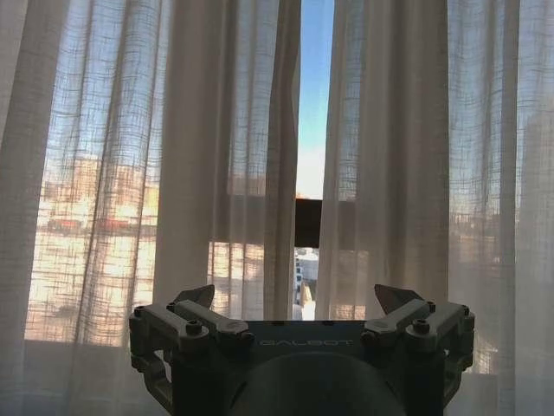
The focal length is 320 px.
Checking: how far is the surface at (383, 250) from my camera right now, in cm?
199.7 cm
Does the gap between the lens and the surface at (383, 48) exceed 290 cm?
no
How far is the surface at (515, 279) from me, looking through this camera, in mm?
1940 mm
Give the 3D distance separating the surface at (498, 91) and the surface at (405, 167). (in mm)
768 mm
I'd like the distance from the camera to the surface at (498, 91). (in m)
1.984 m
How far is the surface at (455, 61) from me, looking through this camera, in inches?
78.2 in
